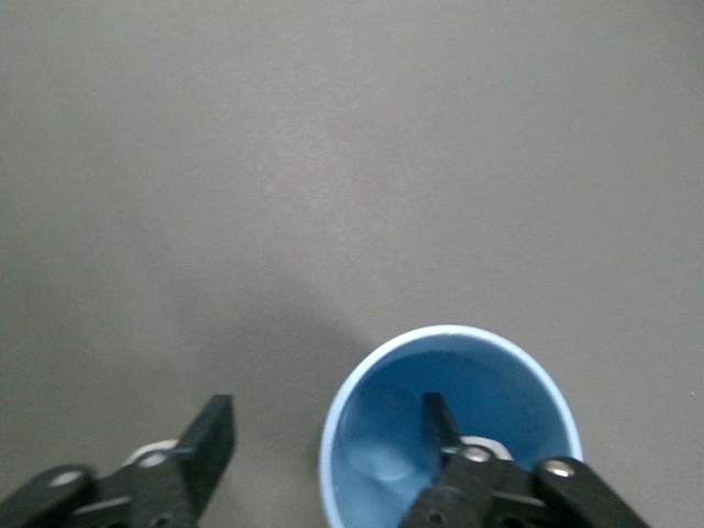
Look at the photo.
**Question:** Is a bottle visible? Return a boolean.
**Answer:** false

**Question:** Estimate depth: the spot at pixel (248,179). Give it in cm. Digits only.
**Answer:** 25.1

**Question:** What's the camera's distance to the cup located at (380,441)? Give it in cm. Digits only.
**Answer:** 22.0

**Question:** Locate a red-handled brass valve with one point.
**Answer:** red-handled brass valve not visible

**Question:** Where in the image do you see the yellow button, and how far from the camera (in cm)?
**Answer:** can't see any yellow button

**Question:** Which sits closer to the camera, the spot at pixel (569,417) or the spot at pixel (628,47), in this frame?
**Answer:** spot at pixel (569,417)

